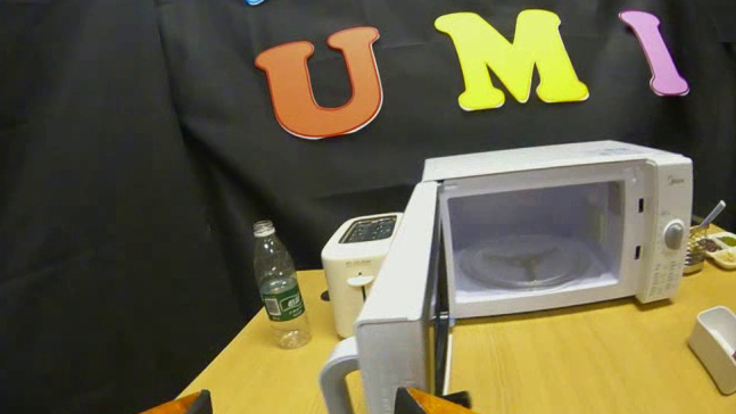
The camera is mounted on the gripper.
[request] What's the depth of the toaster at (356, 261) in this frame (centimetres)?
[reply] Maybe 45.9 cm.
[request] What's the depth of the bare turntable at (522, 255) in this frame (centimetres)?
[reply] Maybe 58.3 cm.
[request] What's the depth of the spot at pixel (563, 297) in this frame (centimetres)?
[reply] Maybe 46.0 cm.
[request] What's the depth of the spot at pixel (173, 380) in this frame (centimetres)?
[reply] Maybe 68.5 cm.
[request] What's the depth of the spot at pixel (21, 326) in this frame (centimetres)?
[reply] Maybe 43.2 cm.
[request] What's the depth of the spot at pixel (47, 121) in this frame (centimetres)?
[reply] Maybe 52.1 cm.
[request] distance from camera to the spot at pixel (495, 5) (centimetres)?
[reply] Estimated at 73.4 cm.
